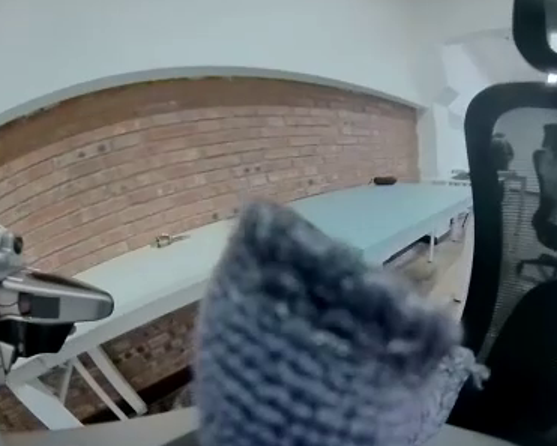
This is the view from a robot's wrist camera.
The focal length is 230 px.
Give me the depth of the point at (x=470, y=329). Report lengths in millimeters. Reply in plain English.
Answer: In this image, the depth of the point at (x=470, y=329) is roughly 250 millimeters.
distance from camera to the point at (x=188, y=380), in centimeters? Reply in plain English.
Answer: The depth of the point at (x=188, y=380) is 103.0 centimeters.
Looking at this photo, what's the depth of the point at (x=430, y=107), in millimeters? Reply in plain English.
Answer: From the viewpoint of this photo, the point at (x=430, y=107) is 1951 millimeters away.
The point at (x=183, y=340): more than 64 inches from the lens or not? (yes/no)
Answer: no
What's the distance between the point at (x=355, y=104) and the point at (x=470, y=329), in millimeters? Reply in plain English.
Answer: A string stretched from the point at (x=355, y=104) to the point at (x=470, y=329) would measure 1689 millimeters.
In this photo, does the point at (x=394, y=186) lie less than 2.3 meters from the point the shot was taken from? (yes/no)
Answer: yes
